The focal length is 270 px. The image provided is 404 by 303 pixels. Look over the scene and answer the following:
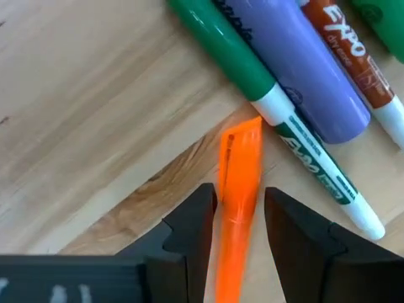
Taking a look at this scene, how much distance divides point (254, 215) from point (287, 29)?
0.06 metres

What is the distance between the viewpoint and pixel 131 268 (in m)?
0.04

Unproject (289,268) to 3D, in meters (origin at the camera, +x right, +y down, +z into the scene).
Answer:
(0.026, 0.035, 0.080)

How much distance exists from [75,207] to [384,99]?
0.10 meters

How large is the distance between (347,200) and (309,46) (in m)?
0.05

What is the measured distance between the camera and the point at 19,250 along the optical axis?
0.300 ft

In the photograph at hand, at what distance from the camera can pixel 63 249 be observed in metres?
0.09

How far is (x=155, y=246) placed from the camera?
61 millimetres

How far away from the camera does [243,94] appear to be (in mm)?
80

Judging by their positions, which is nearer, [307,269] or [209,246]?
[307,269]

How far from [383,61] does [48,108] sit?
9.9cm

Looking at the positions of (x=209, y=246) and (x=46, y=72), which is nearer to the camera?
(x=46, y=72)

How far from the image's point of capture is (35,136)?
0.08 meters

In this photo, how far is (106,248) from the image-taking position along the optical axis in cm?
9.4

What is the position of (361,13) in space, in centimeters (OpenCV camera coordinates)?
(4.5, -3.9, 7.4)

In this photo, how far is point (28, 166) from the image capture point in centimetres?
8.1
